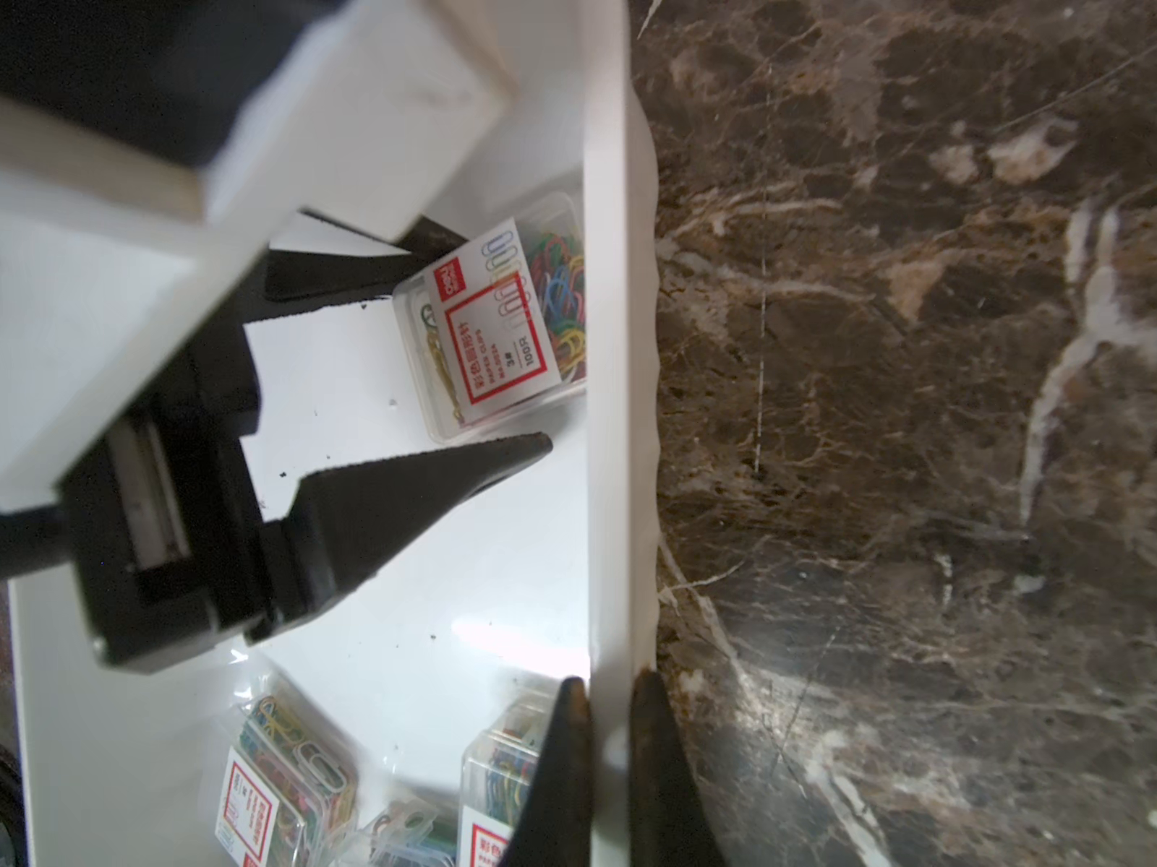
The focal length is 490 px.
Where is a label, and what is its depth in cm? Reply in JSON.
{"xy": [494, 338], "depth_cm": 14.7}
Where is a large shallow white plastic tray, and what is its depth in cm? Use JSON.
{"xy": [519, 591], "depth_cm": 17.3}
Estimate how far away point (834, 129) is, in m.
0.132
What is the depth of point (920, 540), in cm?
12.9
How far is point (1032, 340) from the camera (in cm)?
11.8
